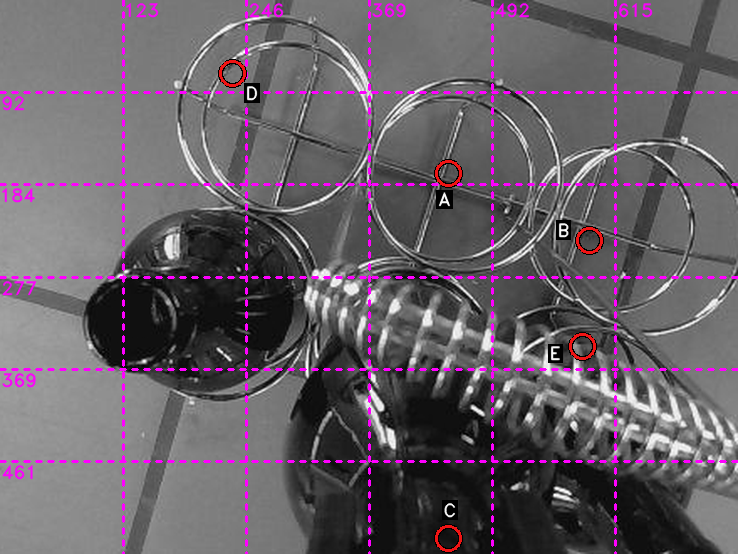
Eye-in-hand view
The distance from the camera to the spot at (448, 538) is 134 mm.
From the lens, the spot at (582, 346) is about 140 mm away.
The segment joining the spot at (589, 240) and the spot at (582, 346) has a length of 328 mm.
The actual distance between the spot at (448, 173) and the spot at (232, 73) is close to 138 mm.
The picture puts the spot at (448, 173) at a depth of 449 mm.
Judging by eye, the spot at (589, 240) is 454 mm from the camera.
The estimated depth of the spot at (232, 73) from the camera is 444 mm.
